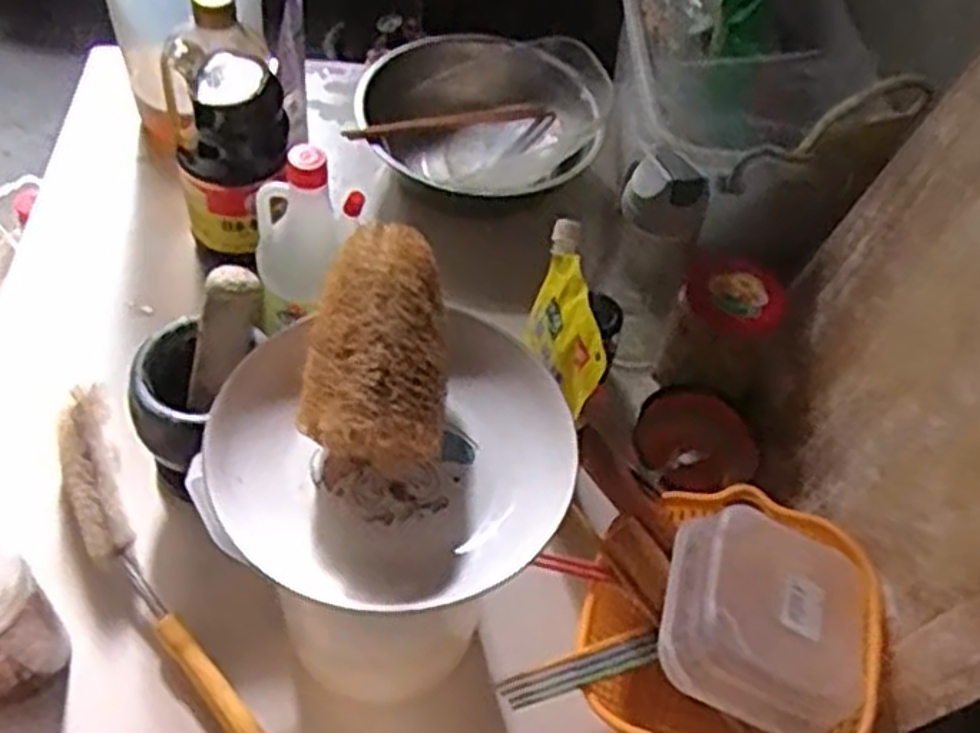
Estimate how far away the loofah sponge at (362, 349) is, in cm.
53.1
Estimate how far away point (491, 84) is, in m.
0.970
